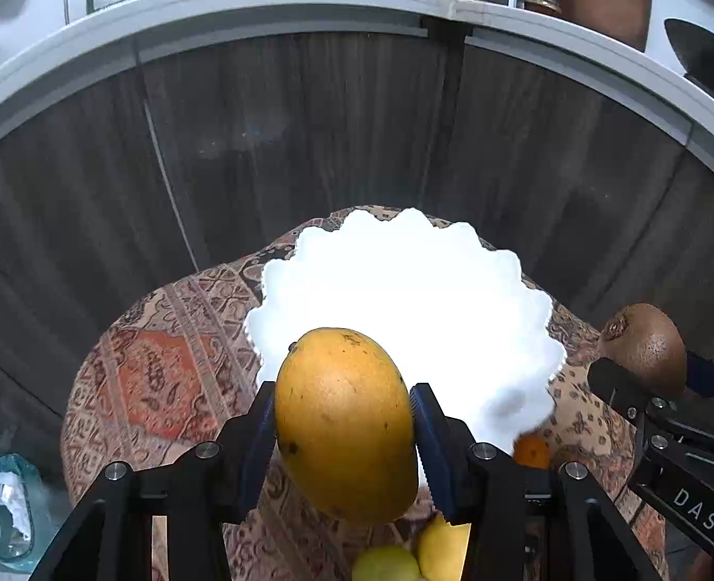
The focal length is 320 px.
The estimated distance from the surface at (x=453, y=124) to the surface at (x=105, y=222) is 53.7 centimeters.
As for the surface at (x=453, y=124) and the surface at (x=123, y=79), the farther away is the surface at (x=453, y=124).
Looking at the surface at (x=525, y=354) and the surface at (x=372, y=301), the one further back is the surface at (x=372, y=301).
The estimated depth of the surface at (x=475, y=213) from the camera is 52.9 centimeters.
From where the picture was taken, the surface at (x=145, y=315) is about 32.4 centimeters away.
The distance from the camera to the surface at (x=105, y=222) is 29.6 centimeters.
